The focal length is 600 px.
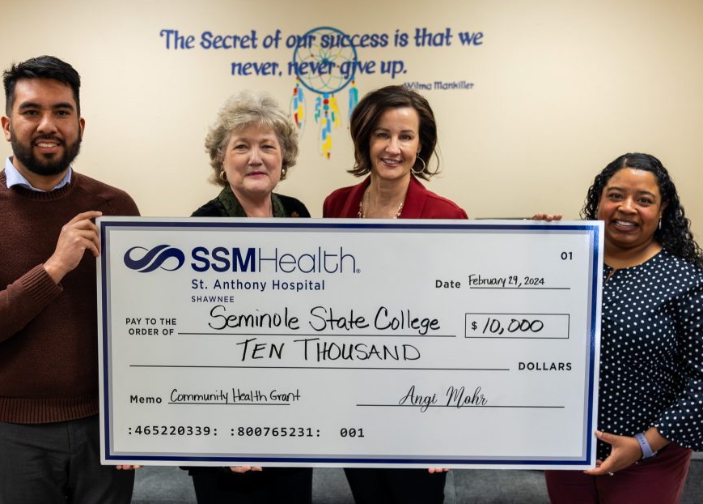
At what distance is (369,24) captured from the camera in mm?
3785

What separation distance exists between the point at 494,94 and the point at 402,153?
2.50 metres

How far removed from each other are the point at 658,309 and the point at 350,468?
868mm

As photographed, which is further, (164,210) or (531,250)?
(164,210)

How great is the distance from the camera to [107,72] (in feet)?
12.7

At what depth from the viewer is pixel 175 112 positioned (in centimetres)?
390

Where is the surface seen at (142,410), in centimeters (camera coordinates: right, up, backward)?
(-51, -39, -145)

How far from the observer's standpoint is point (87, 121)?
3893 millimetres

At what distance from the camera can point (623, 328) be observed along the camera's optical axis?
1451 millimetres

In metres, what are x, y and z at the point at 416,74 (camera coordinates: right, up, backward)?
(0.41, 1.13, -3.83)

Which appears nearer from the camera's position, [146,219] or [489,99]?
[146,219]

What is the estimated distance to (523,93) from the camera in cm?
384

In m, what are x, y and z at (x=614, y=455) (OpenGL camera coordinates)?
(0.63, -0.49, -1.45)

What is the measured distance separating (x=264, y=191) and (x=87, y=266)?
46 centimetres

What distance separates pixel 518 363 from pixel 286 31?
2.99 metres

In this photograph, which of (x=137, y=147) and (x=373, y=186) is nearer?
(x=373, y=186)

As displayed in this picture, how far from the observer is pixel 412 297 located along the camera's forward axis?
1.44 metres

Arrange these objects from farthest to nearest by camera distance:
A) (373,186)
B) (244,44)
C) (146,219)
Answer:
(244,44)
(373,186)
(146,219)

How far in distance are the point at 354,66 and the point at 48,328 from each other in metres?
2.90

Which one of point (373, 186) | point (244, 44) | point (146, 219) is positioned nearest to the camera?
point (146, 219)

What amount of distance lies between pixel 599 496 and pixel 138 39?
362cm

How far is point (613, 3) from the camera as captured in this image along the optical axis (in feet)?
12.3

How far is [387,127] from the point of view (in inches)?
62.7
